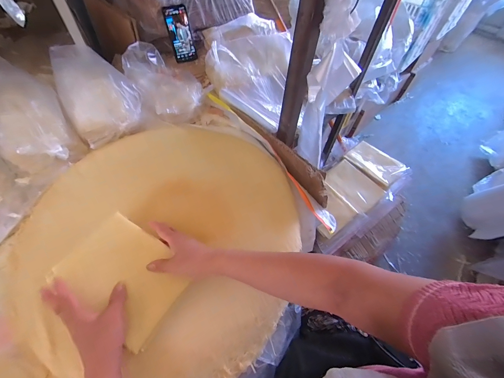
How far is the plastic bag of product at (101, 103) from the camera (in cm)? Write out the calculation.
Edges: (56, 45), (102, 146)
True size across the line of sight ~ 29.0 cm
Apparent size = sqrt((102 - 56)**2 + (146 - 45)**2) = 111 px
Focal length ~ 240 px
Depth = focal length * true size / apparent size = 240 * 29.0 / 111 = 62.7 cm
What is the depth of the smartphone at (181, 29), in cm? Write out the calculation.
Edges: (172, 5), (187, 62)
True size across the line of sight ~ 19.0 cm
Apparent size = sqrt((187 - 172)**2 + (62 - 5)**2) = 59 px
Depth = focal length * true size / apparent size = 240 * 19.0 / 59 = 77.3 cm
